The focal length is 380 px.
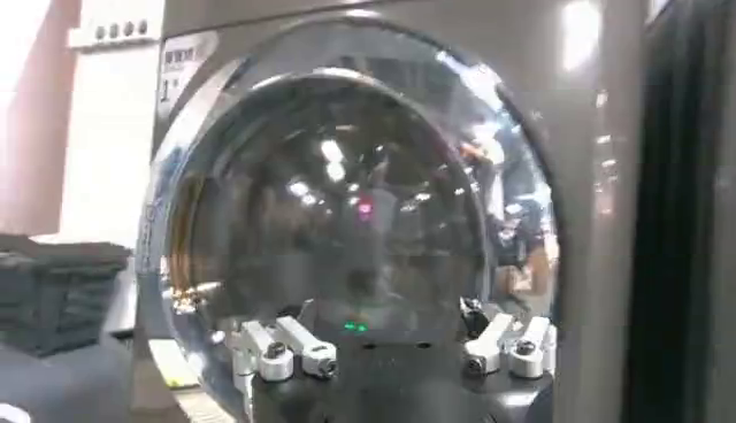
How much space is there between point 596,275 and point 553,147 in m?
0.13

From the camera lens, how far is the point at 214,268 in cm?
55.8

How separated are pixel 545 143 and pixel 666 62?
5.68 inches

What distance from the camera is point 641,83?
14.38 inches

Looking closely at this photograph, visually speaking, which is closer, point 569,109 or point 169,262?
point 569,109

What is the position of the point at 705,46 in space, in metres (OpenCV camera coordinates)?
(0.323, -0.167, 0.366)

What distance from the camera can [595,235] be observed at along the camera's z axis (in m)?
0.36

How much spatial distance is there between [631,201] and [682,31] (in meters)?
0.17

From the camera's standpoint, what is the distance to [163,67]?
0.62 m

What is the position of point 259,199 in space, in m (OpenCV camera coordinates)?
(-0.161, -0.028, 0.541)

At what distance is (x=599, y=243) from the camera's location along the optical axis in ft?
1.19

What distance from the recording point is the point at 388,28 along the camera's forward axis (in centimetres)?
46.8

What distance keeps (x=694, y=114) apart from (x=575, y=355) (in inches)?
10.37

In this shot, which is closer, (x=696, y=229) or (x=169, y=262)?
(x=696, y=229)

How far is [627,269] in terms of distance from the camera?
365 millimetres

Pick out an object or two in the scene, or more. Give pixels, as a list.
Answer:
- door (346,206)

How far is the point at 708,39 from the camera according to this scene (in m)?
0.37
